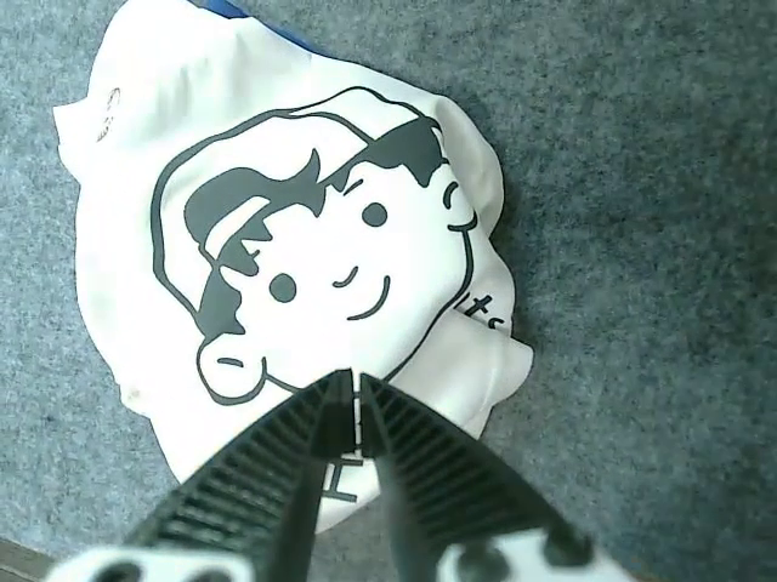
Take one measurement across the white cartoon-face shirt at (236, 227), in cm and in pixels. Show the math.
True span: about 18.4 cm
Endpoints: (76, 252), (501, 188)
Span in pixels = sqrt((501 - 76)^2 + (252 - 188)^2) = 430 px
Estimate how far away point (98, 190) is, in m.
0.227
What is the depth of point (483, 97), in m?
0.244
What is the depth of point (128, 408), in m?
0.292
